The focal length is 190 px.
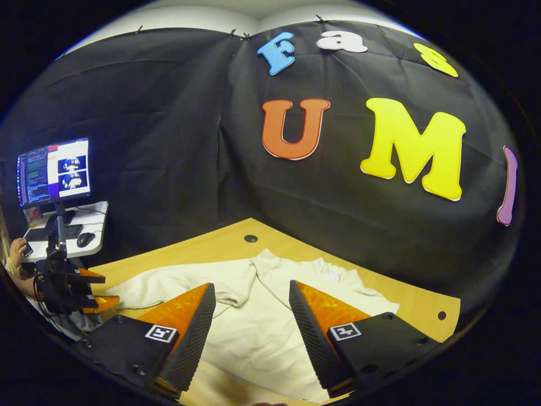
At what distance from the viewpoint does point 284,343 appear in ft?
0.86

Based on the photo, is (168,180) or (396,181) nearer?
(396,181)

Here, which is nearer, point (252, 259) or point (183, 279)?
point (183, 279)

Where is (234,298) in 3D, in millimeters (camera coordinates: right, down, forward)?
(-82, 257, 371)

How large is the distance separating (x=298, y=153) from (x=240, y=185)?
374 millimetres

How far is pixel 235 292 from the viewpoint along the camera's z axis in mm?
392

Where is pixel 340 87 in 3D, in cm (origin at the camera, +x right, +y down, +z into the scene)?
(27.4, -48.6, 50.8)

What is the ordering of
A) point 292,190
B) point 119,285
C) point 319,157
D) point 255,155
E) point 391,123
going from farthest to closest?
1. point 255,155
2. point 292,190
3. point 319,157
4. point 391,123
5. point 119,285

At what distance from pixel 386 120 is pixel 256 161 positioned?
60.5 cm

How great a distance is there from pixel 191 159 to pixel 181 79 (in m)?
0.57

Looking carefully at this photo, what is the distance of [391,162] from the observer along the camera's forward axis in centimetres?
47.5

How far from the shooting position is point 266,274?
48.7cm

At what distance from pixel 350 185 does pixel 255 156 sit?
0.47 m

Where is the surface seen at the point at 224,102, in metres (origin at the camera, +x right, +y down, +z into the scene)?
(-0.258, -0.676, 0.894)

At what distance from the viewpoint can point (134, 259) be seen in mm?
443

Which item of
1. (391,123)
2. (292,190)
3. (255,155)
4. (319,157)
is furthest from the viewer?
(255,155)

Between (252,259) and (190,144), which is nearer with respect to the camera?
(252,259)

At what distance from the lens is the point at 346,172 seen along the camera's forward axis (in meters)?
0.59

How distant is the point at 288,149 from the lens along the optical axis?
72.1cm

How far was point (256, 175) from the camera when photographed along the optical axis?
84.6 cm

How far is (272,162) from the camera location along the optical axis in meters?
0.78

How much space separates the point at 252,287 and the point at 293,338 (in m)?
0.20

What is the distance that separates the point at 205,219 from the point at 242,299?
0.76 metres
